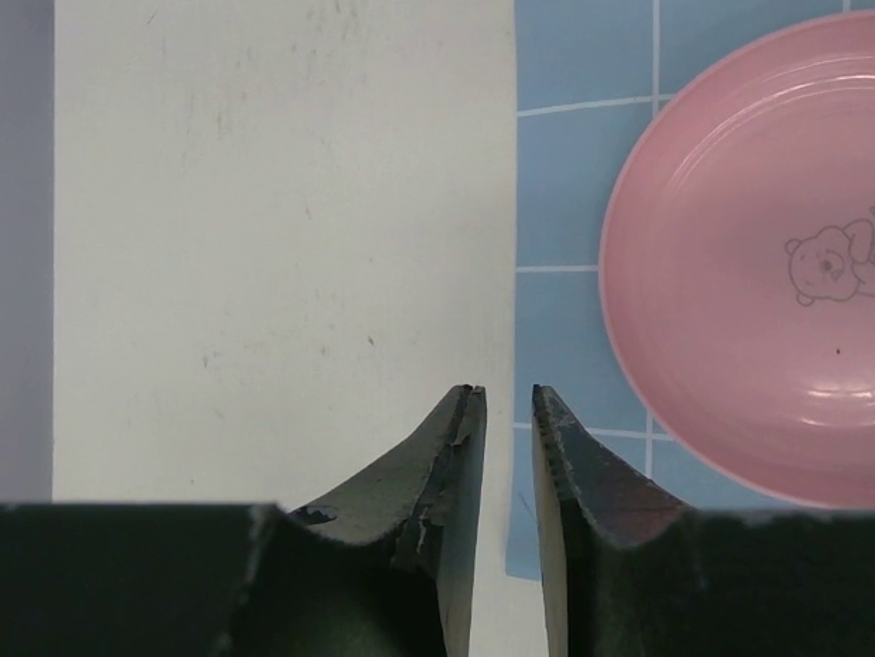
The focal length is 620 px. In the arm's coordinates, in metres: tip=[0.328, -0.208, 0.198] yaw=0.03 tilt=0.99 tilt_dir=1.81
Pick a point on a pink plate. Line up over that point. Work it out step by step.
Pink plate: at (850, 257)
Where the gripper would land: (609, 386)
Offset right in the picture ≈ 0.107 m
Offset up in the picture ≈ 0.056 m
Picture right, in the arm's axes = (cos(yaw), sin(yaw)) = (cos(0.03), sin(0.03)) = (1.000, 0.030)
Picture up, in the arm's axes = (-sin(yaw), cos(yaw)) = (-0.030, 1.000)
Move = offset right × picture right + offset up × picture up = 0.107 × (1.000, 0.030) + 0.056 × (-0.030, 1.000) = (0.105, 0.059) m
New position = tip + move = (0.328, -0.208) + (0.105, 0.059) = (0.433, -0.149) m
Distance to move = √(0.105² + 0.059²) = 0.120 m
Lined up to begin with (within 0.02 m)? 0.120 ≥ 0.02, so no
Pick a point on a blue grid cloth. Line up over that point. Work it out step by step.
Blue grid cloth: at (617, 36)
Where the gripper would land: (609, 386)
Offset right in the picture ≈ 0.008 m
Offset up in the picture ≈ 0.176 m
Picture right, in the arm's axes = (cos(yaw), sin(yaw)) = (cos(0.03), sin(0.03)) = (1.000, 0.030)
Picture up, in the arm's axes = (-sin(yaw), cos(yaw)) = (-0.030, 1.000)
Move = offset right × picture right + offset up × picture up = 0.008 × (1.000, 0.030) + 0.176 × (-0.030, 1.000) = (0.003, 0.176) m
New position = tip + move = (0.328, -0.208) + (0.003, 0.176) = (0.331, -0.032) m
Distance to move = √(0.003² + 0.176²) = 0.176 m
Lined up to begin with (within 0.02 m)? 0.176 ≥ 0.02, so no
